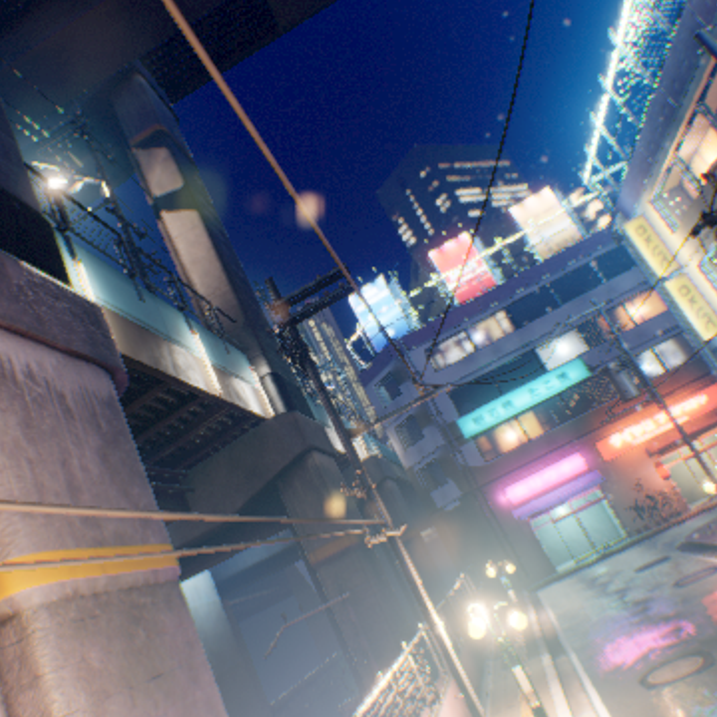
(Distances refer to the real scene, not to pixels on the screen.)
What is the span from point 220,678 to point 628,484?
23.1 meters

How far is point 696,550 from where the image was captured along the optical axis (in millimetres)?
22688

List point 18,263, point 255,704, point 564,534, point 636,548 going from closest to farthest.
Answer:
point 18,263 → point 255,704 → point 636,548 → point 564,534

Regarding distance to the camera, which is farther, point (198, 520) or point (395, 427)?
point (395, 427)

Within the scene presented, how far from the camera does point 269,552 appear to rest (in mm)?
32564

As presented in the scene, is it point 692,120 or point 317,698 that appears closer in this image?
point 692,120

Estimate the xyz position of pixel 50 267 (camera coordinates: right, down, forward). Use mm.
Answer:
(-4656, -1348, 9417)

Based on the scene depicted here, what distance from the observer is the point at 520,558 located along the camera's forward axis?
3478 centimetres

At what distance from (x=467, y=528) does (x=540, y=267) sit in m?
15.9

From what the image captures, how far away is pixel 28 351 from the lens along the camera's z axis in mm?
7717

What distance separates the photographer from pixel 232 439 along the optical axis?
68.4 ft

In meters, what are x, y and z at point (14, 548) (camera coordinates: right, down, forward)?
(-3.34, 1.86, 5.95)

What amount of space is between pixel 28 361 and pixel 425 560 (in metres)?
27.1

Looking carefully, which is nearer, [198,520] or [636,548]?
[198,520]

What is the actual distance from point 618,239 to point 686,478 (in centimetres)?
1725

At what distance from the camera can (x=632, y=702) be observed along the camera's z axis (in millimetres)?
11296

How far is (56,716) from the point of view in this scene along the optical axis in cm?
550

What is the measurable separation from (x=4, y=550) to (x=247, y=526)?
49.7 feet

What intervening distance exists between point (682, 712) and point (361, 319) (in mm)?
33346

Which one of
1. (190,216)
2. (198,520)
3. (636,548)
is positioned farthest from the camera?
(636,548)

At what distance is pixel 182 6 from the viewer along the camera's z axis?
23.2 meters

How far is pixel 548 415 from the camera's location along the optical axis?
3697cm

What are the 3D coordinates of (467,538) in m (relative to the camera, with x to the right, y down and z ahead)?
(6.15, 10.44, 36.69)
